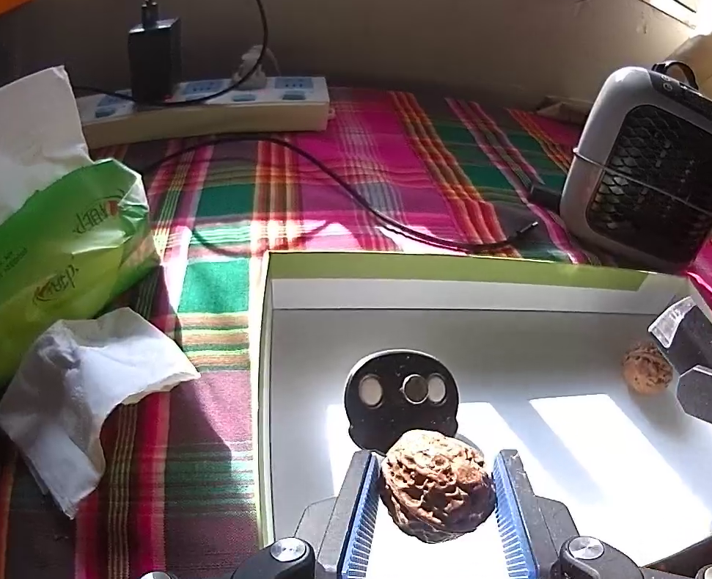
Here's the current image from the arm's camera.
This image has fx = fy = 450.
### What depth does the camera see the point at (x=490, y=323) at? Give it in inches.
I'd say 8.6 in.

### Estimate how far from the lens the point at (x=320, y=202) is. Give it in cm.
The camera is 28.0 cm from the point at (x=320, y=202).

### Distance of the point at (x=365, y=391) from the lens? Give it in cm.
16.2 cm, roughly.

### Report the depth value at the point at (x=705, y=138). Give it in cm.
That's 20.7 cm.

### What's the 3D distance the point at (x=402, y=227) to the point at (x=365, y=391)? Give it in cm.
12.8 cm or so.

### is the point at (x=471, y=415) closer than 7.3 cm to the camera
No.

